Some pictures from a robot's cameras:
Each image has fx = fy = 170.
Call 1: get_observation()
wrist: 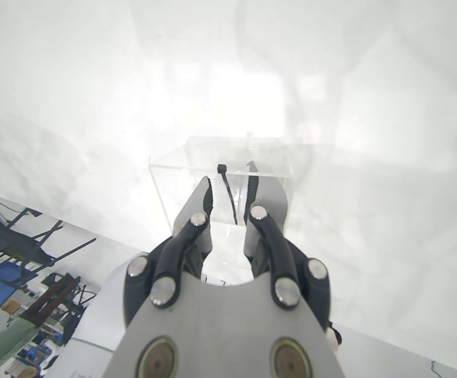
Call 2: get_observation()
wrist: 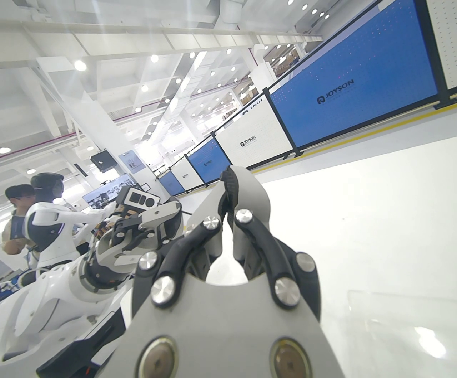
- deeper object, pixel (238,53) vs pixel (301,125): Pixel (238,53).
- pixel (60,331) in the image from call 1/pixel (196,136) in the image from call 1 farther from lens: Pixel (60,331) in the image from call 1.
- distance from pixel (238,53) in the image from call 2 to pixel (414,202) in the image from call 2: 9208 mm.
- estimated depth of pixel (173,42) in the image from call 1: 103 mm.
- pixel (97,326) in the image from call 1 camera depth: 344 mm.
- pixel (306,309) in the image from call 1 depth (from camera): 63 mm.
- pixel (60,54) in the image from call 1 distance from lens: 128 mm.
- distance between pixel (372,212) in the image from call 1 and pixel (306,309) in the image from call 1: 103 mm.
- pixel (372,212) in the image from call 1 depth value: 124 mm.
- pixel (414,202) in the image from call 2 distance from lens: 250 mm.
